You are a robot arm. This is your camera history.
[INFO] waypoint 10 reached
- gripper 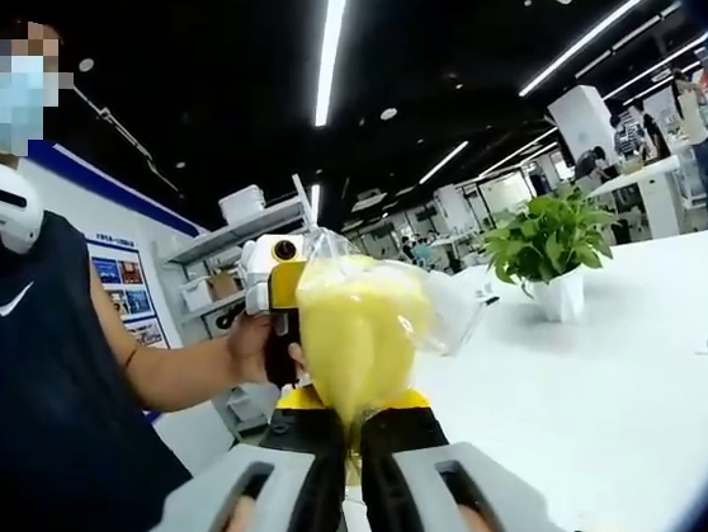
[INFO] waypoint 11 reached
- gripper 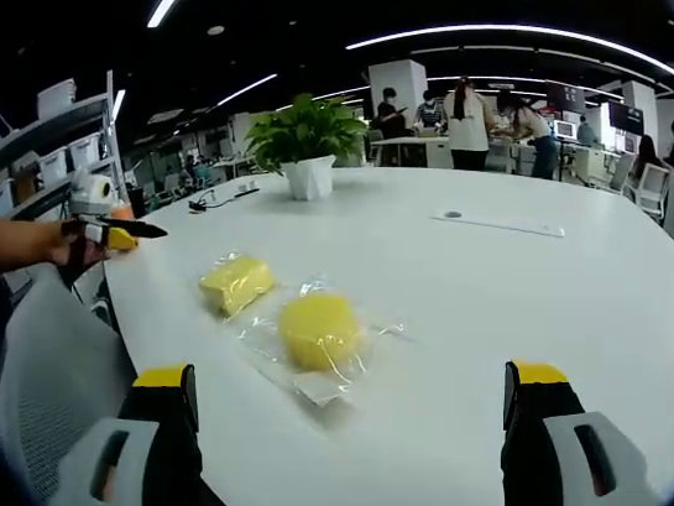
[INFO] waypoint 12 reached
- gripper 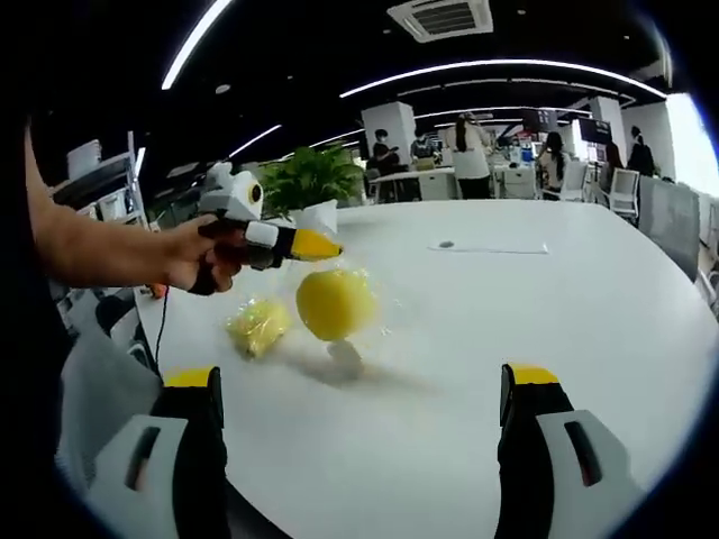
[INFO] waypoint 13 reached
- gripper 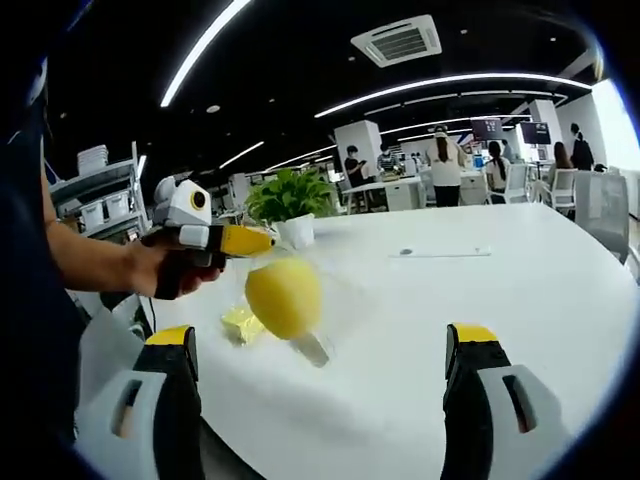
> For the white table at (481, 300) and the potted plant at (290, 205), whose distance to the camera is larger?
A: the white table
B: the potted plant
B
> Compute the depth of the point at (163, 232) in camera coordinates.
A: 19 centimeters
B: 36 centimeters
A
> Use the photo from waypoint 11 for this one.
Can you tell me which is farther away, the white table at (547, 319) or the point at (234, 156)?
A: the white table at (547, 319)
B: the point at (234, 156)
B
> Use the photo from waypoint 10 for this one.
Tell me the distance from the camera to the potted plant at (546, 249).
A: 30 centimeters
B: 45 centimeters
B
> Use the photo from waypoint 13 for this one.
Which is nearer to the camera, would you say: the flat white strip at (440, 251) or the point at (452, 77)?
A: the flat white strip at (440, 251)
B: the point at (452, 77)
A
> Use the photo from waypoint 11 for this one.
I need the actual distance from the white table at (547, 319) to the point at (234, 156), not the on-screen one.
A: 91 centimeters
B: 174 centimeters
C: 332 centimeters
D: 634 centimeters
D
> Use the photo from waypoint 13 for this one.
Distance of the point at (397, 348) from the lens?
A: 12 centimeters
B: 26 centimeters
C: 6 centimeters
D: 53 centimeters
B
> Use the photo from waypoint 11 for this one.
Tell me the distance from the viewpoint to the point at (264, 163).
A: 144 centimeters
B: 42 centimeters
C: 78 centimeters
C
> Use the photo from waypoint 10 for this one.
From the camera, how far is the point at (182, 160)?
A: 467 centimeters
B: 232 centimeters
B
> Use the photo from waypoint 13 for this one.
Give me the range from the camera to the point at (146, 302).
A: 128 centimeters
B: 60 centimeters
B
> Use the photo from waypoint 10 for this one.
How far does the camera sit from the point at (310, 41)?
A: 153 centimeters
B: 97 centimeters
A
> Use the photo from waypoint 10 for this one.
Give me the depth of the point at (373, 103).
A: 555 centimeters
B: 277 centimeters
B
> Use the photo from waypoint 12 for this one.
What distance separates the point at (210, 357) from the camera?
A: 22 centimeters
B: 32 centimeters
B
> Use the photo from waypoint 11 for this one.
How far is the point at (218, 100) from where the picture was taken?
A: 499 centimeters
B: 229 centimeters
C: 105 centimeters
A
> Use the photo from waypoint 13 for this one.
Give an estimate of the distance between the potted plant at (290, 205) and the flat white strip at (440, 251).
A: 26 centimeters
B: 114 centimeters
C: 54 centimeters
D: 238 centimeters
C
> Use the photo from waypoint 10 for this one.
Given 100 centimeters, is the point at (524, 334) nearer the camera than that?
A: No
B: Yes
B
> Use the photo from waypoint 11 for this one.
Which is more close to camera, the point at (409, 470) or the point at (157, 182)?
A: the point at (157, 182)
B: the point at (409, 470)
B
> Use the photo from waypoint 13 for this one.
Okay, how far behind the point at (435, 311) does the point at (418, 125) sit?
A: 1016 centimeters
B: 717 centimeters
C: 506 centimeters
C
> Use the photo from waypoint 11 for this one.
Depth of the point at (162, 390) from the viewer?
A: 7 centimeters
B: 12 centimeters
A
